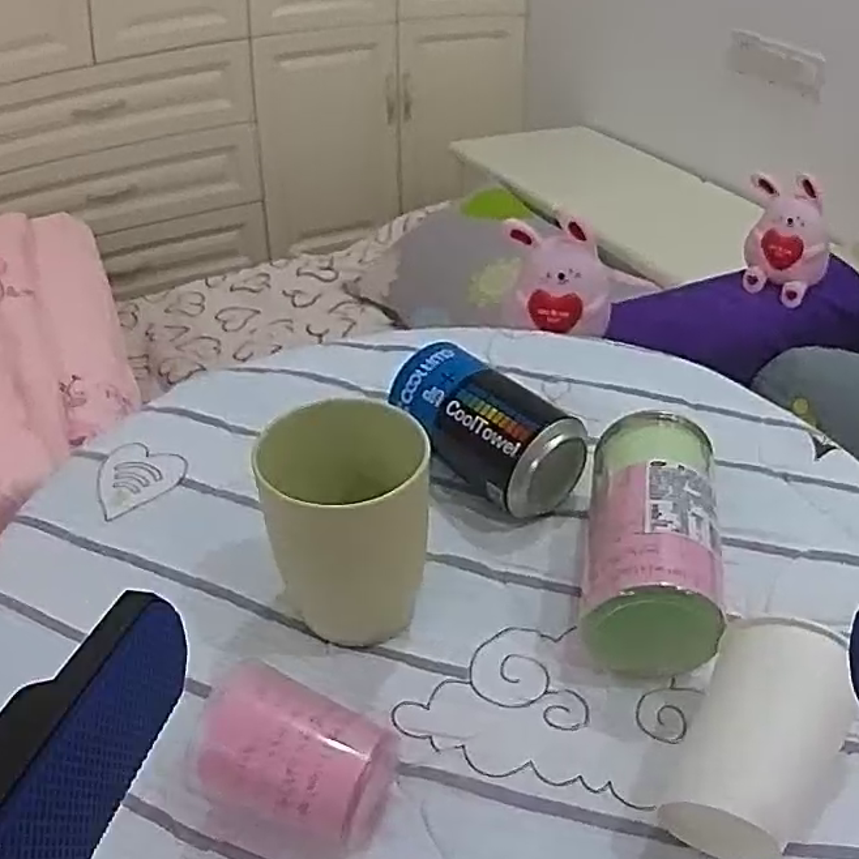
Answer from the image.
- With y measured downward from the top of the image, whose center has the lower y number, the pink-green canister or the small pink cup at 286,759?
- the pink-green canister
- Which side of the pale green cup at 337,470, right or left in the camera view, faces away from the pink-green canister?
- left
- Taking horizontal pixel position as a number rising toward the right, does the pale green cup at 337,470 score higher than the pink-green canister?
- no
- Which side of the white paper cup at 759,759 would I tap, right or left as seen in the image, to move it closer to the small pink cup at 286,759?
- right
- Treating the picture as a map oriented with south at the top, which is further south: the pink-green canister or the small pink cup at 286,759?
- the pink-green canister
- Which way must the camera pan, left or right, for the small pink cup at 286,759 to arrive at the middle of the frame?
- left
